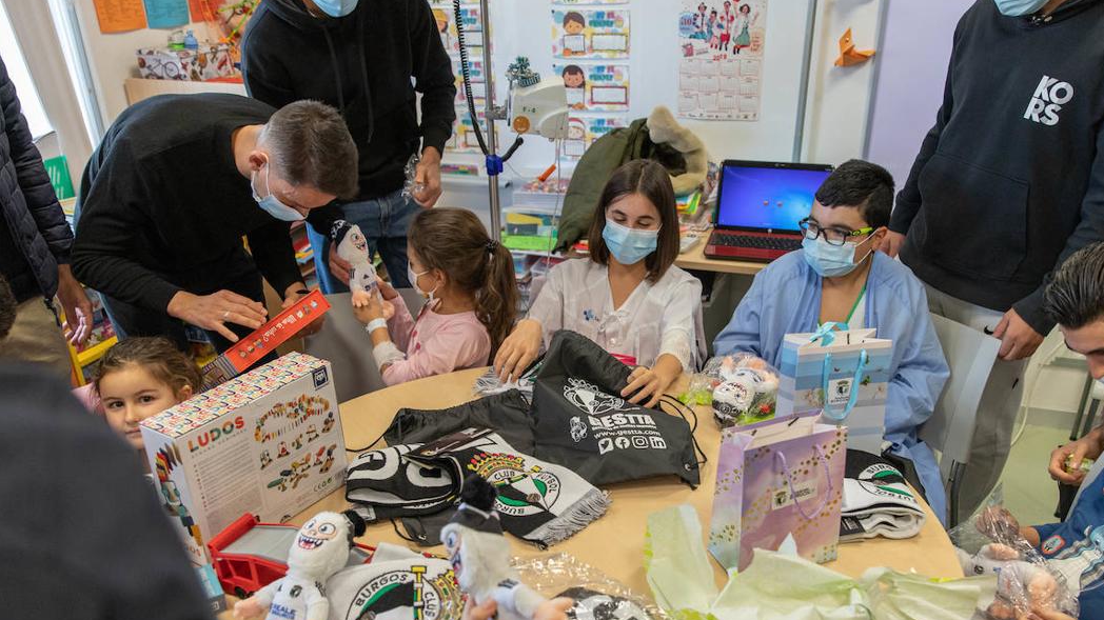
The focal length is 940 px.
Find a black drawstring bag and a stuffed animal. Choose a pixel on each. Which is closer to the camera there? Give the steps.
Black drawstring bag: at (603, 419), depth ≈ 159.9 cm
Stuffed animal: at (518, 601), depth ≈ 96.5 cm
Comparison: 96.5 < 159.9
Answer: stuffed animal
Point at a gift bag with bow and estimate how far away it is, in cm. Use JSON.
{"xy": [779, 488], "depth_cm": 127.9}
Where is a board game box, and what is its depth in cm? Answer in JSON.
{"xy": [247, 448], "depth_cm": 133.3}
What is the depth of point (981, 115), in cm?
199.5
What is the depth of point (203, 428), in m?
1.26
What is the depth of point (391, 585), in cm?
120.8
